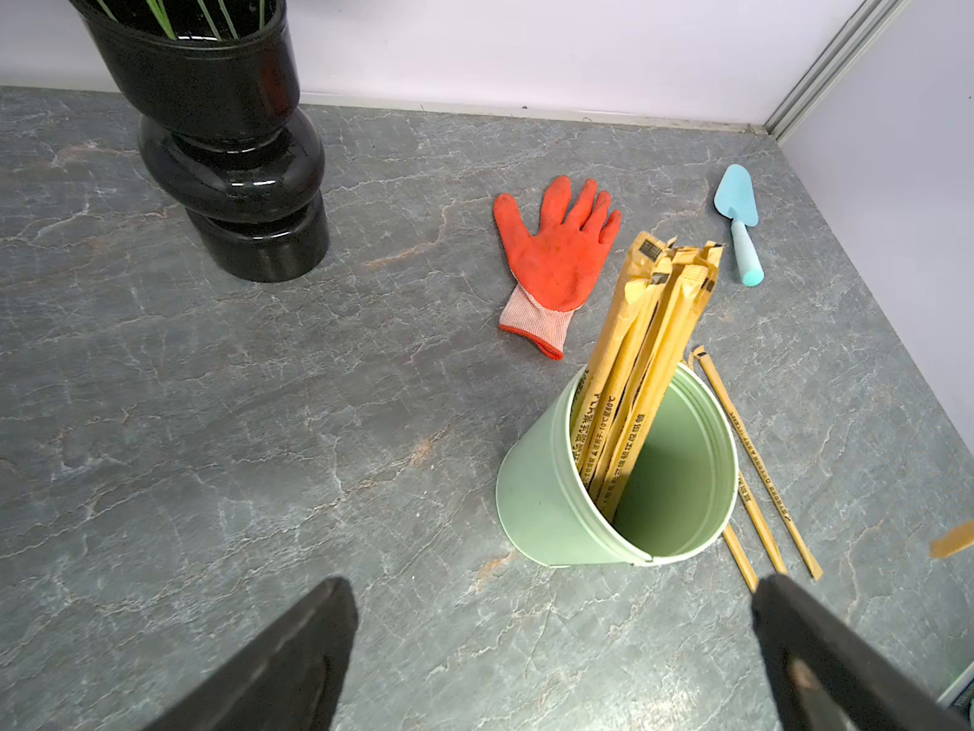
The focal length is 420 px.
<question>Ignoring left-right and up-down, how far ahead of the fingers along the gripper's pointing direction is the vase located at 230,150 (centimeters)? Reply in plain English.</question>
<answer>The axial distance from the jaws to the vase located at 230,150 is 21.5 centimeters.</answer>
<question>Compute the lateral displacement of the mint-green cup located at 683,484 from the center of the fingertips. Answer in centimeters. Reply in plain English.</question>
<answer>The lateral move that lines the hand up with the mint-green cup located at 683,484 is 7.9 centimeters to the right.</answer>
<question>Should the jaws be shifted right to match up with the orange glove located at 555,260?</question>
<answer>yep</answer>
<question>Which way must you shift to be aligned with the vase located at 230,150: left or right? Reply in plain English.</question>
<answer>With the gripper as reference, the vase located at 230,150 sits to the left.</answer>
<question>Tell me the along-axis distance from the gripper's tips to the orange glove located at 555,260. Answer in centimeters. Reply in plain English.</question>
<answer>Depth-wise, along the approach, the orange glove located at 555,260 lies in front of the fingers by 37.4 centimeters.</answer>
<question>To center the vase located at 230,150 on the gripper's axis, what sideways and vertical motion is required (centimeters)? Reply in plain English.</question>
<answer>The alignment correction needed for the vase located at 230,150 in the gripper frame is 19.0 centimeters to the left and 8.3 centimeters up.</answer>
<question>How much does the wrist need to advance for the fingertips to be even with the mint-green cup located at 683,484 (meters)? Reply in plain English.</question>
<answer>The forward distance from the fingertips along the gripper's pointing direction to the mint-green cup located at 683,484 is 0.123 meters.</answer>
